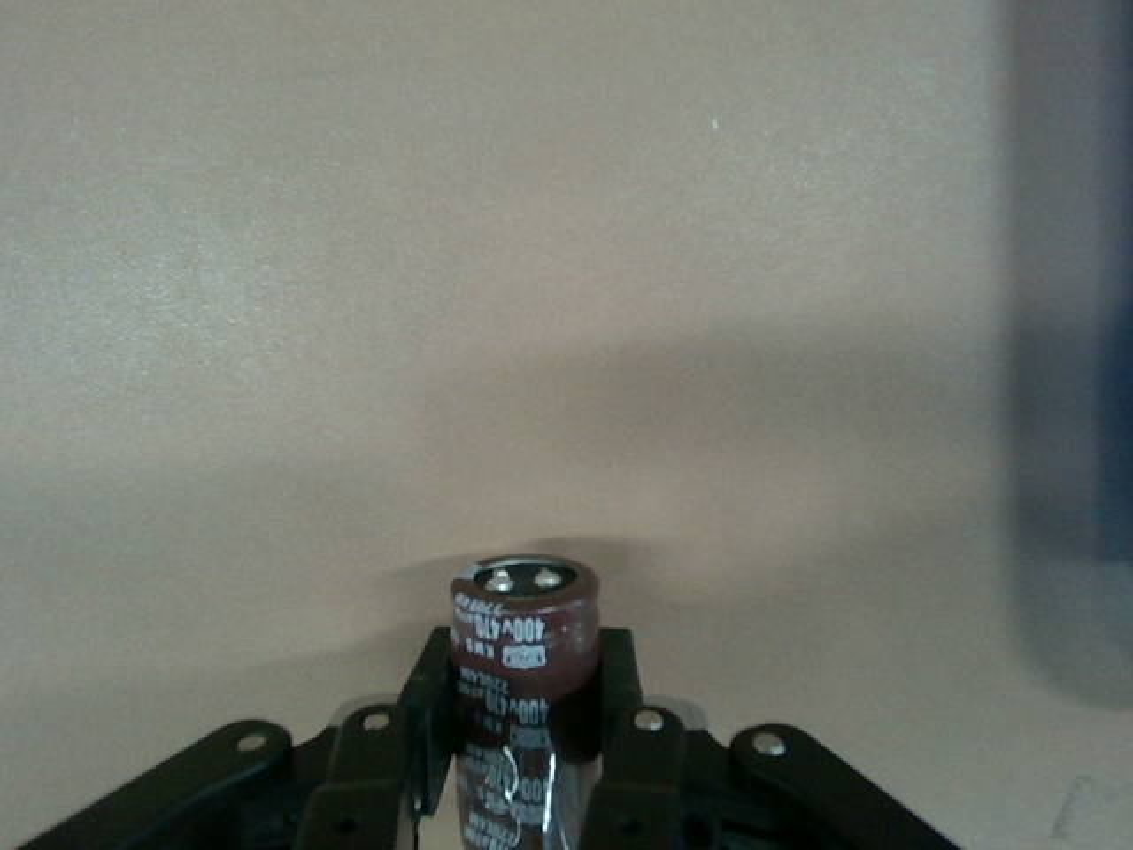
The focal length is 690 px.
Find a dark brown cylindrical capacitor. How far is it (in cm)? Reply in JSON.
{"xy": [524, 610], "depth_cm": 12.6}
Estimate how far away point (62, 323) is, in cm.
15.8
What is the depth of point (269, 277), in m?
0.159
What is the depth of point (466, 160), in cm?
15.8
